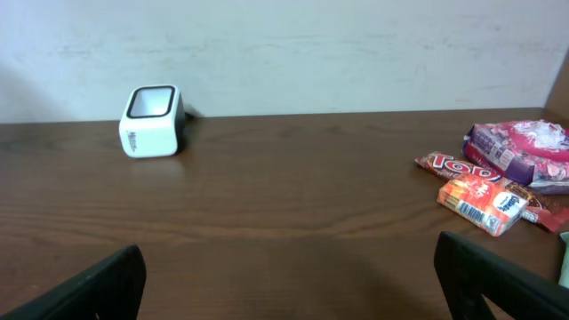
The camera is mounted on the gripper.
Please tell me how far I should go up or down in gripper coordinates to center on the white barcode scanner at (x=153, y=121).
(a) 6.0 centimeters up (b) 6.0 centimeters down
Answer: b
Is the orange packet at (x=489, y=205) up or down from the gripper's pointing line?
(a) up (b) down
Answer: b
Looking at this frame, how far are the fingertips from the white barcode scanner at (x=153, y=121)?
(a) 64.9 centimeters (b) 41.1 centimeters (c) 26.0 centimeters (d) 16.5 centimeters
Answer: b
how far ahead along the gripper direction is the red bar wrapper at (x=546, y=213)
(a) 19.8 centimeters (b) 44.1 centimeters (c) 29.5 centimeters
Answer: a
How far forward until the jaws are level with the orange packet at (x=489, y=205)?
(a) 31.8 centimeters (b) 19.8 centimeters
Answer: b
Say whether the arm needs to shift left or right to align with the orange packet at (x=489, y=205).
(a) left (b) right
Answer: b
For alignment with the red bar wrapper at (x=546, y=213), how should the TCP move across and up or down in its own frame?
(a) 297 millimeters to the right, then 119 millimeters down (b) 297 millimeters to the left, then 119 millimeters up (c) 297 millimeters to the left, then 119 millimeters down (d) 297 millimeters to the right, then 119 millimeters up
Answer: a
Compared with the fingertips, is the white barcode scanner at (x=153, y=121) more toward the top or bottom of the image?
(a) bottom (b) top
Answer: b
